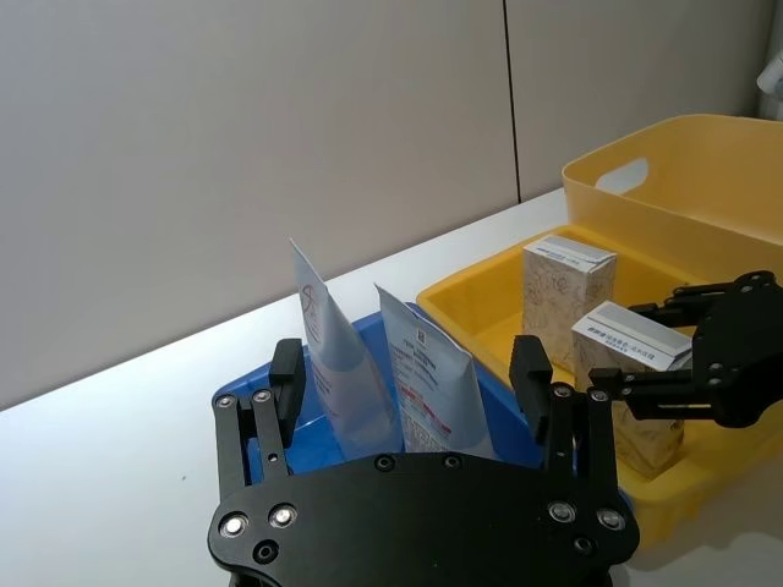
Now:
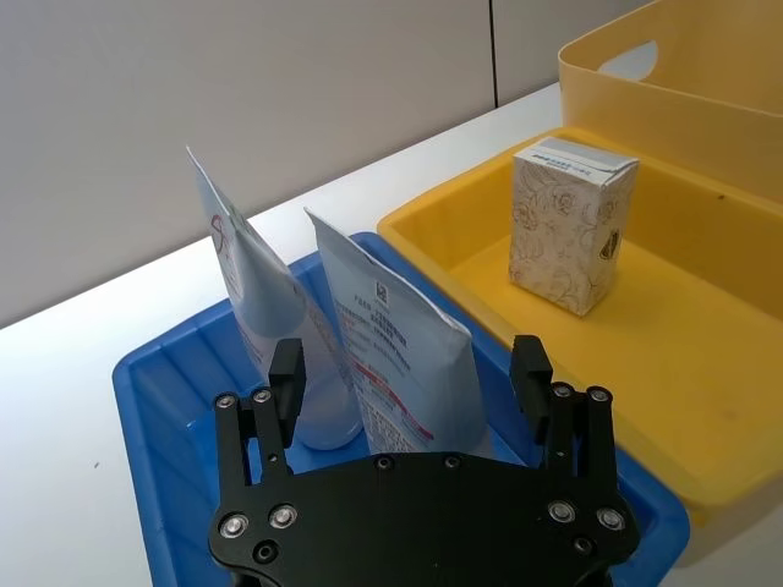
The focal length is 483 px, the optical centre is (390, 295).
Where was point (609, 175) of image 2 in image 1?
[593, 265]
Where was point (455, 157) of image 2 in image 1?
[483, 243]
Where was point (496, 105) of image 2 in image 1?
[519, 201]
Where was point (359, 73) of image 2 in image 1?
[405, 176]
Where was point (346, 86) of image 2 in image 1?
[395, 185]
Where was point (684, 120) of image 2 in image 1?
[655, 225]
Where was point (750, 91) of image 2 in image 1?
[728, 198]
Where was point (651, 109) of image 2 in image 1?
[631, 215]
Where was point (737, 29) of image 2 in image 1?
[712, 151]
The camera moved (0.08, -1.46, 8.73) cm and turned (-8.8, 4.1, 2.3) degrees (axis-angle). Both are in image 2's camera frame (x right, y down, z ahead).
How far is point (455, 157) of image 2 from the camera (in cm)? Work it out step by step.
Same point in image 1: (483, 243)
Lens distortion: small
Corrected for the turn = (483, 243) rotated by (8.8, -4.1, -2.3) degrees = (446, 164)
Parallax in x = 446 - 455 = -9 px, too small to triangulate
Depth by eye: about 52.6 cm
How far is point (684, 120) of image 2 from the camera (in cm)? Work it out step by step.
Same point in image 1: (655, 225)
Lens distortion: small
Corrected for the turn = (655, 225) rotated by (8.8, -4.1, -2.3) degrees = (616, 141)
Parallax in x = 616 - 684 = -68 px
Pixels from centre = 616 - 390 = 226 px
Depth = (focal length * move right - pixels from centre * move ahead) / parallax = (483 * 0.08 - 226 * 8.73) / (-68) = (38.64 - 1972.98) / (-68) = -1934.34 / (-68) = 28.4 cm
